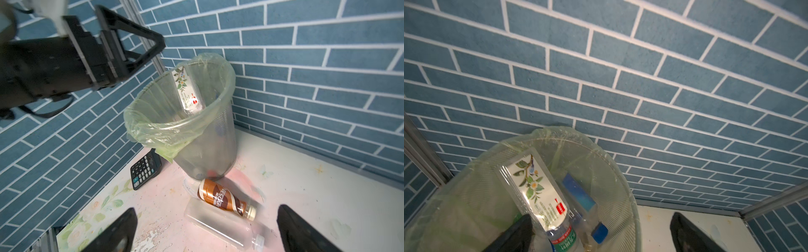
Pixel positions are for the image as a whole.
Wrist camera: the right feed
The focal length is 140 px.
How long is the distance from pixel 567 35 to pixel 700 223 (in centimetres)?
73.3

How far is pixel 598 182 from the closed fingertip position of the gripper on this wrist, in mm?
205

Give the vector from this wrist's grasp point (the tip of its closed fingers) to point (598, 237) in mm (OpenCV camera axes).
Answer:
(-3, 132, 185)

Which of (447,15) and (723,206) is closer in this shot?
(447,15)

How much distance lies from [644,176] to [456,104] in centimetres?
52.3

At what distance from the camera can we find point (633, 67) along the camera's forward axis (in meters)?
0.25

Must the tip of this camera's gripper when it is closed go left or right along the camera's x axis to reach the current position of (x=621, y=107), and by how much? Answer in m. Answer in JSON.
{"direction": "right", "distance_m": 0.046}

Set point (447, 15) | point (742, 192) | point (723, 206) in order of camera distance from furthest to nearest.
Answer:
point (723, 206) > point (742, 192) > point (447, 15)

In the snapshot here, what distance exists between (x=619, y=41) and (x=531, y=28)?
137mm

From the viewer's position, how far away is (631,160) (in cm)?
42.4

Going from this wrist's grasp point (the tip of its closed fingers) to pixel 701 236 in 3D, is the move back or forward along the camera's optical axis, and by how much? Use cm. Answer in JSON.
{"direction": "back", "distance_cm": 2.4}

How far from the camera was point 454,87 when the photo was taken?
27.6cm

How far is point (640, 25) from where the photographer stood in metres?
0.21

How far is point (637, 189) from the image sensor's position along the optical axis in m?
0.54

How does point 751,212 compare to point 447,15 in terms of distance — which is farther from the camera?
point 751,212

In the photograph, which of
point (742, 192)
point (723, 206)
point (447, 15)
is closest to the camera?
point (447, 15)

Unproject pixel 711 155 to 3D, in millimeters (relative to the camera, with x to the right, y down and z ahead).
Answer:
(316, 48, 404)

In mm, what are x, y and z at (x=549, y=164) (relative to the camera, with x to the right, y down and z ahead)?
(-107, 52, 297)

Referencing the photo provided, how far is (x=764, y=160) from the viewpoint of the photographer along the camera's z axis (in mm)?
419

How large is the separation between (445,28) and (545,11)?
158mm

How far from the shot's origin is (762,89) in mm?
275

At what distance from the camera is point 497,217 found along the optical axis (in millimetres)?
274

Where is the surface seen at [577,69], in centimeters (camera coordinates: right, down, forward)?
(-4.2, -11.5, 25.4)

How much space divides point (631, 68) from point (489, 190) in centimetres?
31.5

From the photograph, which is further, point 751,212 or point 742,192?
point 751,212

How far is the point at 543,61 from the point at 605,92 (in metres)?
0.12

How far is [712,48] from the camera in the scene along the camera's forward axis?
23.0 centimetres
